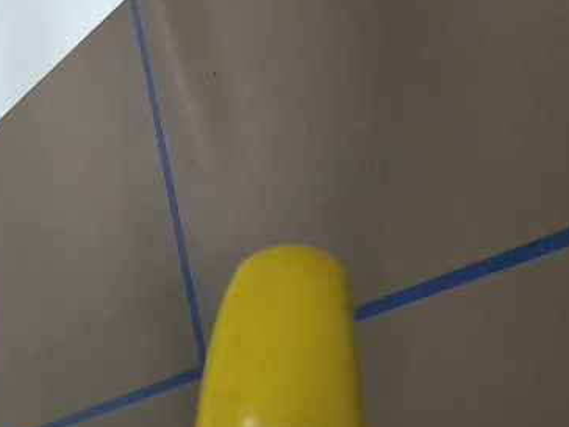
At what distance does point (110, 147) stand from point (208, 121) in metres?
0.154

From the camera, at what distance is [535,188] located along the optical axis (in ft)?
1.482

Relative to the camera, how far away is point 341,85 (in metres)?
0.556

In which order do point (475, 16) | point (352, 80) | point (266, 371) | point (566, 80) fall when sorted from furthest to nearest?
point (352, 80), point (475, 16), point (566, 80), point (266, 371)

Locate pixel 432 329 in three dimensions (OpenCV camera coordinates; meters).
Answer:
(0.097, 0.076, 0.491)

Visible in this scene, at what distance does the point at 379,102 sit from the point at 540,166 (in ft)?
0.424

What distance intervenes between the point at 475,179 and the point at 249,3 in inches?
10.69

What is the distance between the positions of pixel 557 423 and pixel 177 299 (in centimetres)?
34.3

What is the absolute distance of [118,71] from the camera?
2.473ft

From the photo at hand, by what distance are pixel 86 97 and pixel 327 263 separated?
0.663 m

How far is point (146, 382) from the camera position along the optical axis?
68.2 cm

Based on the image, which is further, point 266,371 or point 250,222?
point 250,222

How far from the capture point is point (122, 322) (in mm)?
713

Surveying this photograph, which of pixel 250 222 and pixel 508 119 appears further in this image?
pixel 250 222

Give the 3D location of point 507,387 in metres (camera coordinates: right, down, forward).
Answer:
(0.134, 0.104, 0.455)

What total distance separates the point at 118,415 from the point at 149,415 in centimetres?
4.8

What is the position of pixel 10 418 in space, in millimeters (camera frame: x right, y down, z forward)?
(-322, 240, 840)

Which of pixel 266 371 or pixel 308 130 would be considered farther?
pixel 308 130

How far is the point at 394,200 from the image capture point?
0.517 m

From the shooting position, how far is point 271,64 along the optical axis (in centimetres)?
60.7

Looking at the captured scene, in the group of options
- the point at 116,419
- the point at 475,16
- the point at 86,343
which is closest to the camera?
the point at 475,16

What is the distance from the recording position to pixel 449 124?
0.493 m

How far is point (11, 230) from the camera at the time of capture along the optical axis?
2.881 feet
